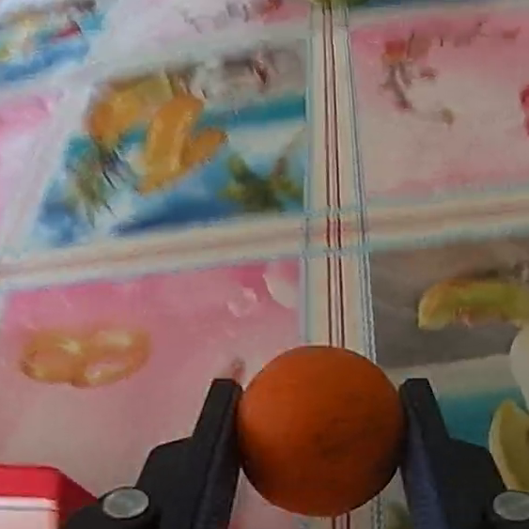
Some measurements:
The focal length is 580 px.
If the camera pans left, does the fruit-print cloth at pixel x=163, y=174 leave the frame earlier or later than whatever is at the centre right now? Later.
Laying a cloth over one half of the frame, left or right, which half leaves the part of the fruit-print cloth at pixel x=163, y=174 covered? Left.
